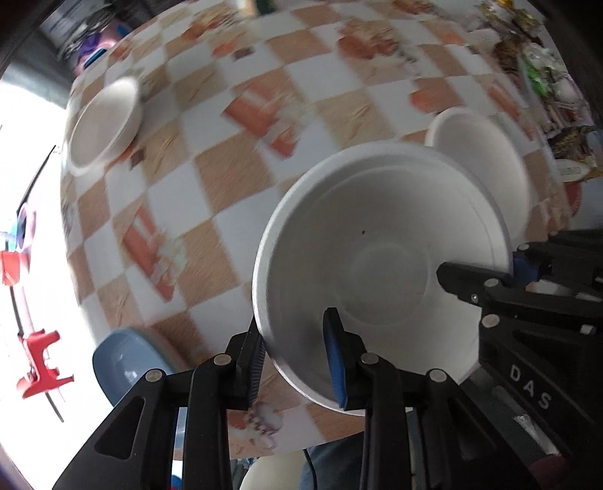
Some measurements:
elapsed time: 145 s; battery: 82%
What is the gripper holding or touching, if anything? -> A large white bowl
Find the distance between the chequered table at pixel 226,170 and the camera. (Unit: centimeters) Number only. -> 19.7
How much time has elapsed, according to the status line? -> 145 s
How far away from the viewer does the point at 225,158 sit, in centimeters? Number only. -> 19.7
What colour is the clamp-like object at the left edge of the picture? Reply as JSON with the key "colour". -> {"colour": "red"}
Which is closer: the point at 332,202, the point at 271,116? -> point at 332,202
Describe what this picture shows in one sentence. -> Black gripper jaws are at a large white bowl above a table with a brown-and-white checked cover, with other bowls set around it.
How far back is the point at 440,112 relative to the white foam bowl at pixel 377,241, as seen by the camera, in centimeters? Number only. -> 5.5
